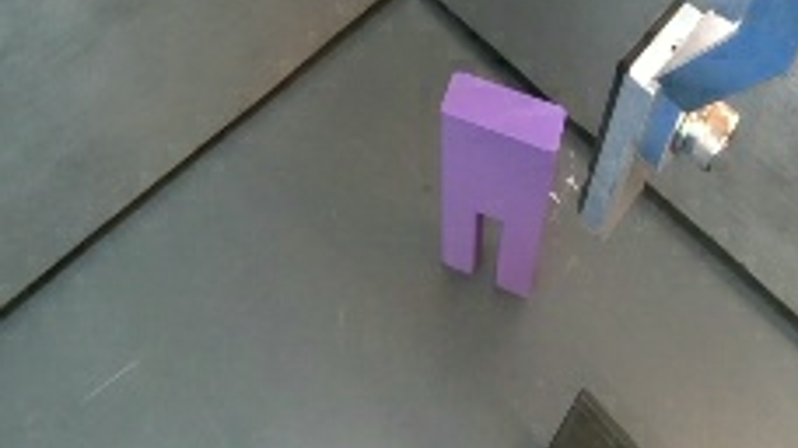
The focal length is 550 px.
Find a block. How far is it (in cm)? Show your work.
Location: (498, 145)
Edge pixels: (443, 175), (546, 194)
Size in the image = √((546 - 443)² + (194 - 175)²) = 105 px
Real size ≈ 5.0 cm
Depth = focal length · real size / size in the image = 550 · 5.0 / 105 = 26.2 cm
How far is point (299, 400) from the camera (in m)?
0.284
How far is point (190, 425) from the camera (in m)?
0.278
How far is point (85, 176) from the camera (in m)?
0.320
